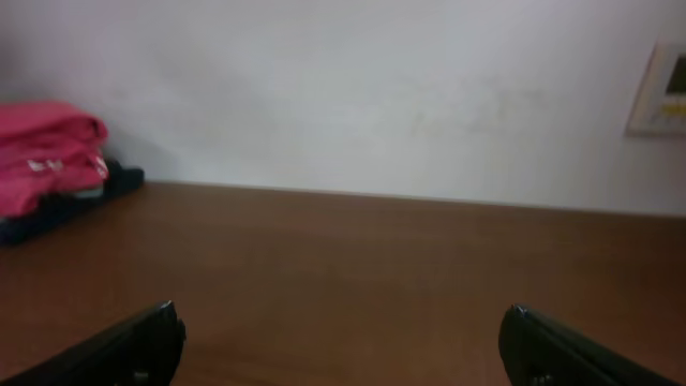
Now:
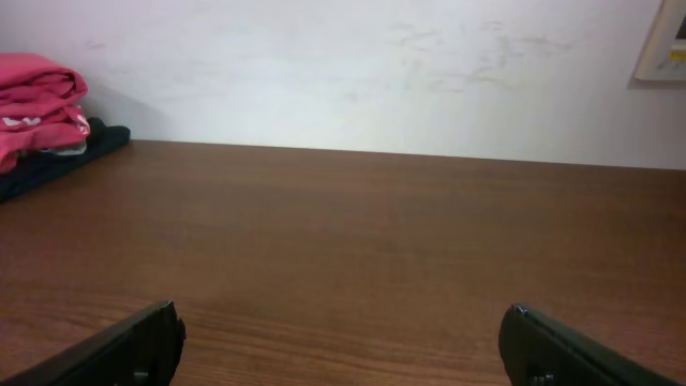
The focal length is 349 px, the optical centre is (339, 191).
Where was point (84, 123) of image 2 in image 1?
[102, 166]
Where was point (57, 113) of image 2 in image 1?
[78, 157]
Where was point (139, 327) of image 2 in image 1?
on the gripper
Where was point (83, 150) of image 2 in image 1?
[99, 192]
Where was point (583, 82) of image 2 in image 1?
[579, 133]
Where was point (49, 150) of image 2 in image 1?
[69, 192]
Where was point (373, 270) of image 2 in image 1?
[379, 319]
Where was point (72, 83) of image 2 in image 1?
[94, 128]
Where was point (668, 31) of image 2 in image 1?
[657, 87]
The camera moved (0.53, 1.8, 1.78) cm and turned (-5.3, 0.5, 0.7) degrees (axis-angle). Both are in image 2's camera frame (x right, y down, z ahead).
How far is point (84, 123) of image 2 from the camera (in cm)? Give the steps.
Same point in image 1: (102, 166)
Lens distortion: small
Without the rotation = (102, 166) rotated by (5.3, -0.5, -0.7) degrees = (94, 136)
Parallax in y = 136 - 123 = 13 px
Pixels from centre = 136 - 191 = -55 px
Depth = (focal length × move down - pixels from centre × move ahead) / parallax = (349 × 1.8 - (-55) × 1.78) / 13 = (628.2 - (-97.9)) / 13 = 726.1 / 13 = 55.9 cm
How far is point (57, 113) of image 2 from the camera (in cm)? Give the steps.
Same point in image 1: (78, 157)
Lens distortion: small
Without the rotation = (78, 157) rotated by (5.3, -0.5, -0.7) degrees = (69, 127)
Parallax in y = 127 - 113 = 14 px
Pixels from centre = 127 - 191 = -64 px
Depth = (focal length × move down - pixels from centre × move ahead) / parallax = (349 × 1.8 - (-64) × 1.78) / 14 = (628.2 - (-113.92)) / 14 = 742.12 / 14 = 53.0 cm
